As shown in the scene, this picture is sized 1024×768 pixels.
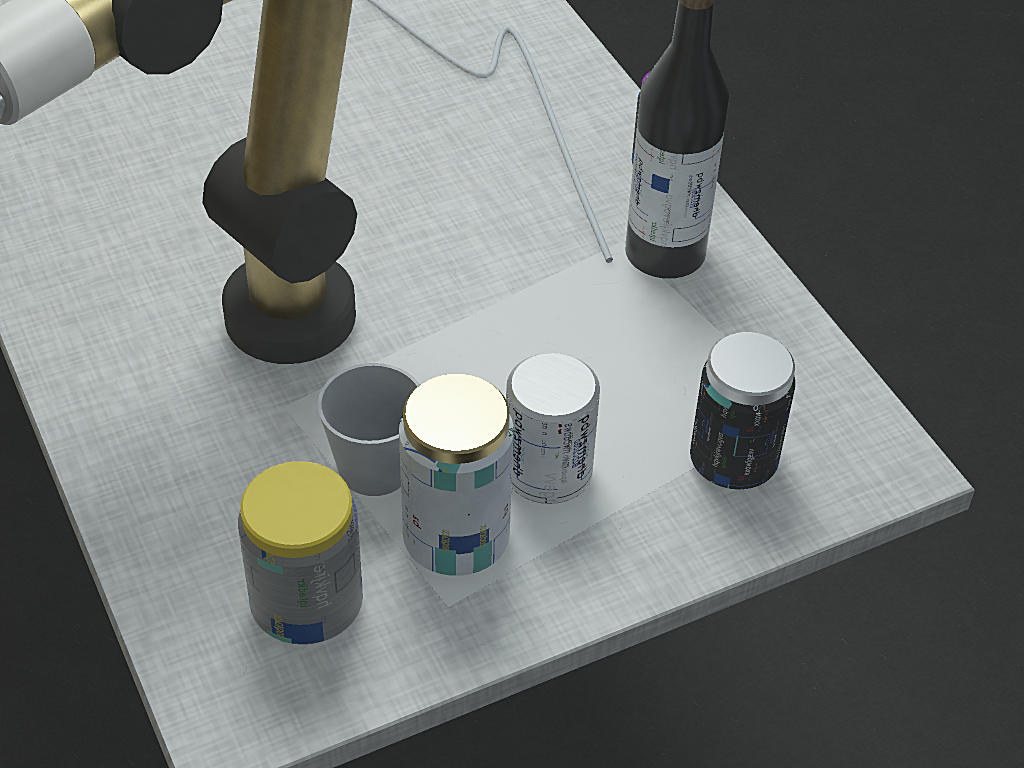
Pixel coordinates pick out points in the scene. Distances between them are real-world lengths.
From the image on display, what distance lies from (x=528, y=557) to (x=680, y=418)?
19.9 centimetres

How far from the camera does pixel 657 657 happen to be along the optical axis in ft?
7.302

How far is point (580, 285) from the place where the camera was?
1617 mm

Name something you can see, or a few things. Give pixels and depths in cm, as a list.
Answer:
- cup (366, 417): 146.6 cm

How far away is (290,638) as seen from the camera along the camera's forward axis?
1338mm

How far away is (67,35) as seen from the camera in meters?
1.223

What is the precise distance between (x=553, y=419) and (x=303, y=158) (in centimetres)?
29.3

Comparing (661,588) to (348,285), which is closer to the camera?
(661,588)

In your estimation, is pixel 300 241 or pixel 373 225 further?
pixel 373 225

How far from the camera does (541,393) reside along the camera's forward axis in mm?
1380

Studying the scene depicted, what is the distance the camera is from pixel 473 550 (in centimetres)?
136.8

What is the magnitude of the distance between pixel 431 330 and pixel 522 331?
81 mm

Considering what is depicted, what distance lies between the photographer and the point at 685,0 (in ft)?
4.687

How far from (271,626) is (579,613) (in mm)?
239

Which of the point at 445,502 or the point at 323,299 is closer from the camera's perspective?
the point at 445,502

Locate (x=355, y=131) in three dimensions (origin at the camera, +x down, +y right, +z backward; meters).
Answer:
(-0.252, -0.156, -1.756)

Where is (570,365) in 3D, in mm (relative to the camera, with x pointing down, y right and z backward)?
(-15, 47, -1401)

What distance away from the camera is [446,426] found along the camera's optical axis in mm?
1297
